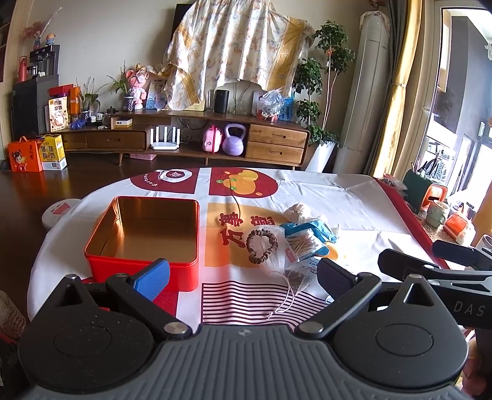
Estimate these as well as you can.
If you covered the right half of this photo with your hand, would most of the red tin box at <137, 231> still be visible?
Yes.

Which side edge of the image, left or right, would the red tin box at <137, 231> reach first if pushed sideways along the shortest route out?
Left.

